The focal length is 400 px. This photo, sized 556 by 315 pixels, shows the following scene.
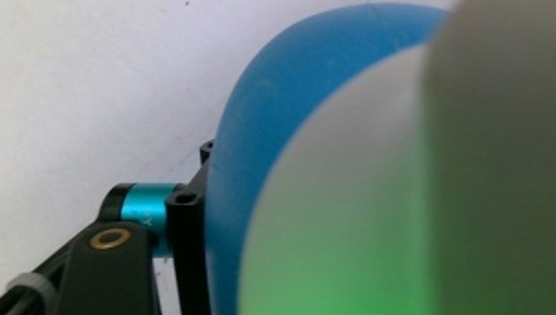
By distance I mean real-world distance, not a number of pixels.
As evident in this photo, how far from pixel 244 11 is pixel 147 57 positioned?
59mm

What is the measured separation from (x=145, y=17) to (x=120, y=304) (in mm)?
197

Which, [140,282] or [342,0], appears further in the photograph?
[342,0]

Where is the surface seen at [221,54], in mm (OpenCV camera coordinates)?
(-30, -57, 222)

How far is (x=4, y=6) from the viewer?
0.236 m

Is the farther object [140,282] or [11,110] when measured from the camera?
[11,110]

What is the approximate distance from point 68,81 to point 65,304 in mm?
193

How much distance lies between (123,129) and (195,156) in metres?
0.041

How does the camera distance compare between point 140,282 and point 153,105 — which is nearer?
point 140,282

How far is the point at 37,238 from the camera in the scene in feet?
0.720

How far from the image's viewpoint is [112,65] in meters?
0.227

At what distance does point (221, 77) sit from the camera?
0.221 m

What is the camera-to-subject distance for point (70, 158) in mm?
223

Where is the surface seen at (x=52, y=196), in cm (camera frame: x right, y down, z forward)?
(-11.7, 2.1, 22.2)

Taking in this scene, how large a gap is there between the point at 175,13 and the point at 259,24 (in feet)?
0.155

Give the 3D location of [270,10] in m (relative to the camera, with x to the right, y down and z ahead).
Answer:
(-0.004, -0.082, 0.223)

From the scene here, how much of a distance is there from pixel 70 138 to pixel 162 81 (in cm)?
5.7

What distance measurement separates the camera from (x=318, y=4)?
221 millimetres

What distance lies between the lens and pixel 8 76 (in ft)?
0.759

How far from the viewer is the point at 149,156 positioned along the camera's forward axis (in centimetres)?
21.9

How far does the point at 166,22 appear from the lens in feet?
0.745
